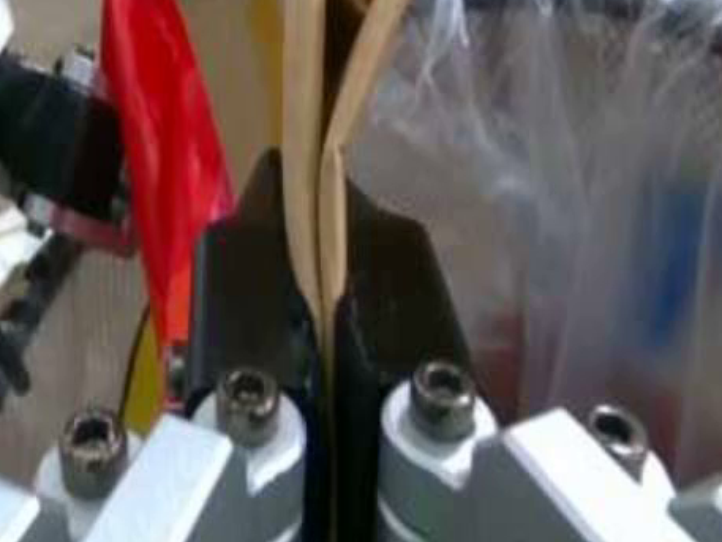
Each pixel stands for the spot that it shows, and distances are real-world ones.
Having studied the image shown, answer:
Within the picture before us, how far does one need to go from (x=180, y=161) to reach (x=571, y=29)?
118mm

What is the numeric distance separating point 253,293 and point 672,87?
157 mm

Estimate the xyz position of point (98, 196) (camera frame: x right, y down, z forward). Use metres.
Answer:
(-0.077, -0.016, 0.216)

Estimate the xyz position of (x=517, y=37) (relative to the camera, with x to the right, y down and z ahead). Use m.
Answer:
(0.046, -0.053, 0.243)

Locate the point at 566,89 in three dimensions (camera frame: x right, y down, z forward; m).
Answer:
(0.059, -0.040, 0.238)

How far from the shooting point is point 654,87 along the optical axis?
8.85 inches

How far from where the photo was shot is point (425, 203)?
10.15 inches

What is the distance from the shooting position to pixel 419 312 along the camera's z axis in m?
0.11

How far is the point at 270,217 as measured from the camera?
0.12 m

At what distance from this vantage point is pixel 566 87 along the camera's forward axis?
0.780ft

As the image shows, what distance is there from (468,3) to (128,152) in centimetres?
11.2

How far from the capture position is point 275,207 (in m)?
0.12

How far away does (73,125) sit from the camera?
0.21m

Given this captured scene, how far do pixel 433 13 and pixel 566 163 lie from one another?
5.4 cm

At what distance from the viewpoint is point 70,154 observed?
20.7 cm

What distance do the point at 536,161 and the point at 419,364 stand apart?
0.16 metres

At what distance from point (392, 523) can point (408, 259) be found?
0.03 metres

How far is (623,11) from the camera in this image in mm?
229
